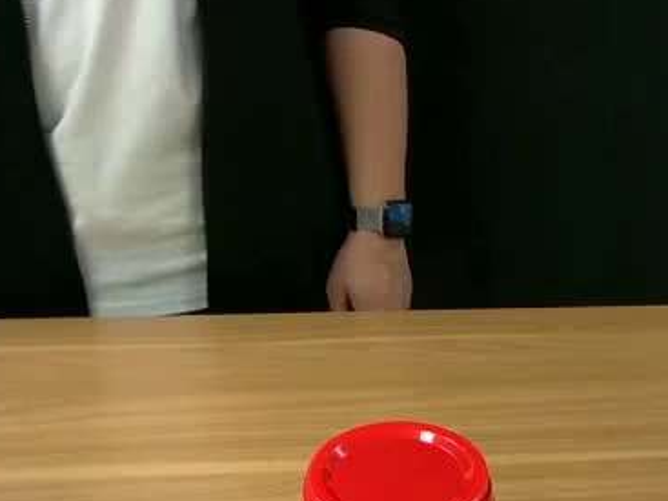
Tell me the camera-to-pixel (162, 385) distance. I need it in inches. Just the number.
21.0

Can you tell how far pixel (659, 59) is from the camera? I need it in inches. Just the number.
29.4

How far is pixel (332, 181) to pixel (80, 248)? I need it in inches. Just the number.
9.4

